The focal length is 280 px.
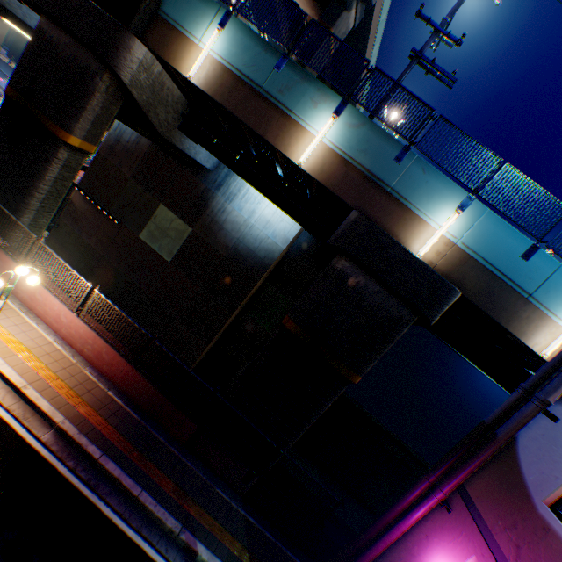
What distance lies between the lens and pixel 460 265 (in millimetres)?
9273

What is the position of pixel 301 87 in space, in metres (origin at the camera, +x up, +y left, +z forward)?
(6.54, -0.70, 9.48)

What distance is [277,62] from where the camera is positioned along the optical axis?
9531mm

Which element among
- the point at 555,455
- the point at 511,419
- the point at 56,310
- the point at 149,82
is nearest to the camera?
the point at 555,455

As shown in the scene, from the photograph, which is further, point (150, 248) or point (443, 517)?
point (150, 248)

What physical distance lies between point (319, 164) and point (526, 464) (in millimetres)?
9105

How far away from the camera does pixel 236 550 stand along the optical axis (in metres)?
7.55

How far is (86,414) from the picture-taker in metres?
7.86

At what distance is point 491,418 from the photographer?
217 inches

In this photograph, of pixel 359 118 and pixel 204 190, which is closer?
pixel 359 118

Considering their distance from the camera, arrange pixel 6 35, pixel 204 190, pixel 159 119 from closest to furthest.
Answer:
pixel 159 119 < pixel 204 190 < pixel 6 35

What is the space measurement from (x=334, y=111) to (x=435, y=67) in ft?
11.7

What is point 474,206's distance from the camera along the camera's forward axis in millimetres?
9000

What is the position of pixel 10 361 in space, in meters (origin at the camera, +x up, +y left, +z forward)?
(-2.20, 7.42, 7.70)

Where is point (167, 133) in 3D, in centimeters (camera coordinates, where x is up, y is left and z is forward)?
(711, 546, 1350)

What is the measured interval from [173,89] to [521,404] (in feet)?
51.4

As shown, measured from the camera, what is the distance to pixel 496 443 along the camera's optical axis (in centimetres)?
512

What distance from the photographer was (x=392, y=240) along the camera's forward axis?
8.75 metres

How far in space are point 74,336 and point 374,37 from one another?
35.8 metres

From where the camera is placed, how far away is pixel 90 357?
30.2 ft

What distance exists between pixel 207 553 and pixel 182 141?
1647 centimetres

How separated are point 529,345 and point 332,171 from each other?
8645 millimetres

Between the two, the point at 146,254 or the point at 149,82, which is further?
the point at 146,254
